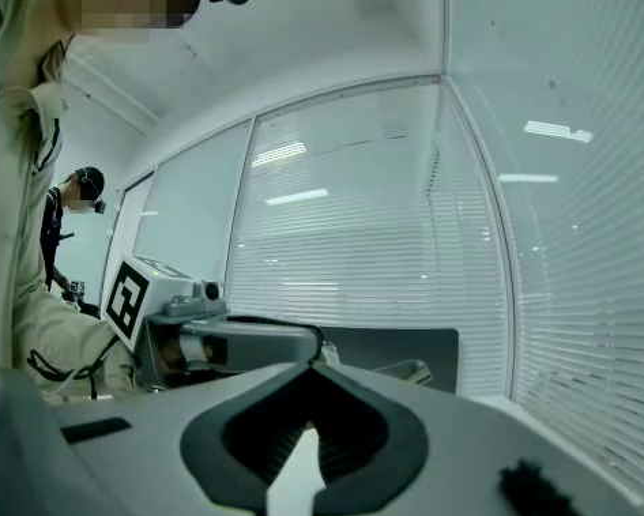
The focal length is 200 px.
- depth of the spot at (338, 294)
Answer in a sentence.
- The spot at (338, 294) lies at roughly 87.4 centimetres from the camera.
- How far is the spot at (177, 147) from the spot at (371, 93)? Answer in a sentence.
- Measured in 3D, the distance from the spot at (177, 147) to the spot at (371, 93) is 200.8 centimetres.
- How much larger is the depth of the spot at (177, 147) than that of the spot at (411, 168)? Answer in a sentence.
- The spot at (177, 147) is more remote from the camera than the spot at (411, 168) by 85.8 centimetres.
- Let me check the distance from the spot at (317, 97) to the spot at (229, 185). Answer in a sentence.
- The straight-line distance between the spot at (317, 97) and the spot at (229, 185) is 90.4 centimetres.
